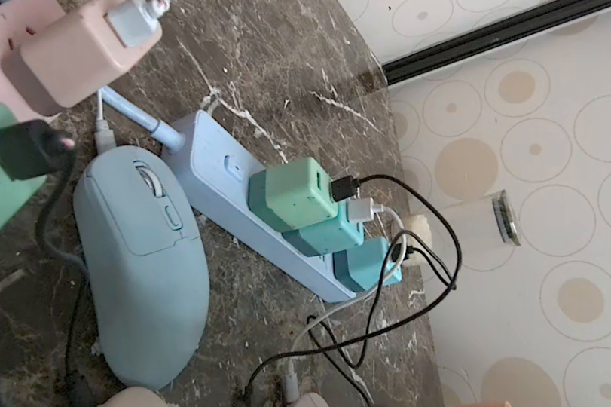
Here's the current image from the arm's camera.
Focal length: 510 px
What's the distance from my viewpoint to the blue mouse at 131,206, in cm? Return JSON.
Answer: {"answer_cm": 23.1}
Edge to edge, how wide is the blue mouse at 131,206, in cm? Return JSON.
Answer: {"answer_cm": 5.2}
